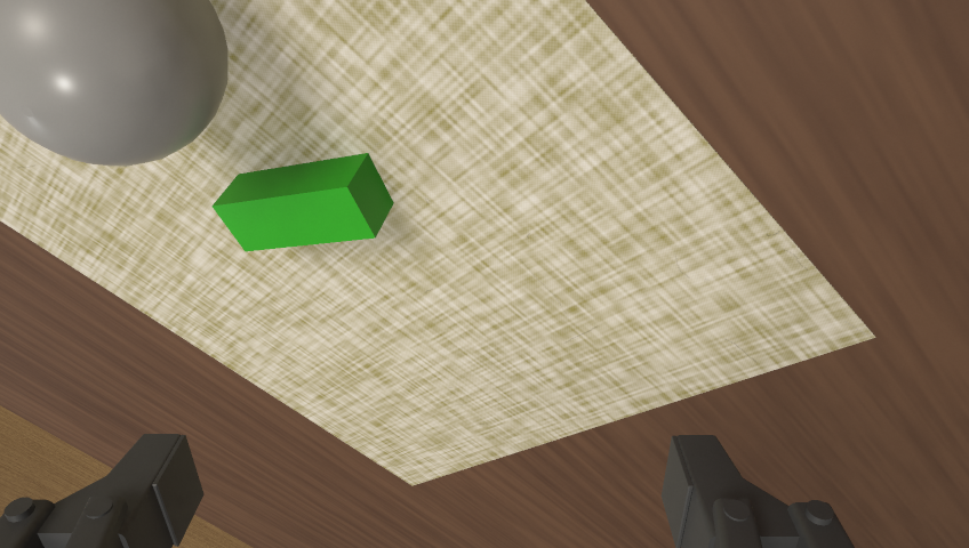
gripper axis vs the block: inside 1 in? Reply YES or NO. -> NO.
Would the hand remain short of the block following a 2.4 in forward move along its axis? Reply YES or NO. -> YES.
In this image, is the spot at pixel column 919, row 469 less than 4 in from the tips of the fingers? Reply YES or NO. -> NO.
